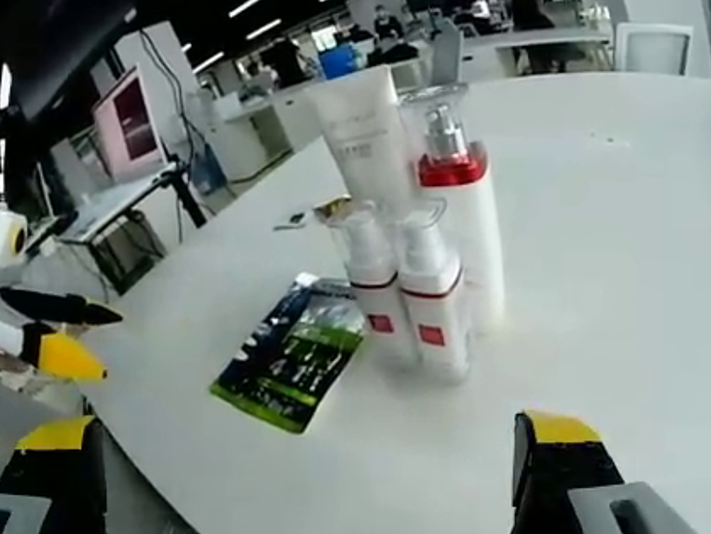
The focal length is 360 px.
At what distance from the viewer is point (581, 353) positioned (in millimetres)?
201

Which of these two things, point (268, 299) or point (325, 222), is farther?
point (325, 222)

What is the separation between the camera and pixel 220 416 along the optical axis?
25.8 cm

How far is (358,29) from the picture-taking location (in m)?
4.719

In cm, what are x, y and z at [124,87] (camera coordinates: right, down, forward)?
(-50.0, -40.6, 60.1)

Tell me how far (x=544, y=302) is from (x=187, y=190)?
2.865ft

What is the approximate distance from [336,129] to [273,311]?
0.665 feet

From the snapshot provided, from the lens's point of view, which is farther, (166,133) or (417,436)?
(166,133)

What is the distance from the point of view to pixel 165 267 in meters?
0.570

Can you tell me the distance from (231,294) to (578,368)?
371 millimetres

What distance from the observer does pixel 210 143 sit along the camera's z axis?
3.492 m

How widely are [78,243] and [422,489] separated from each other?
678 mm

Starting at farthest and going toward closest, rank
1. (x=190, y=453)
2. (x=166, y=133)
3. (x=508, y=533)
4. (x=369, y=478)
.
1. (x=166, y=133)
2. (x=190, y=453)
3. (x=369, y=478)
4. (x=508, y=533)

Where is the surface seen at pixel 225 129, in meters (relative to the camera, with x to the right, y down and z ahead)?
(-1.299, -1.421, 3.316)

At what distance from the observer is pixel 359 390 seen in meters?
0.244

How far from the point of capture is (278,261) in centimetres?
43.9

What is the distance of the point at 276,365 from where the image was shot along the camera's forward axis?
284 millimetres
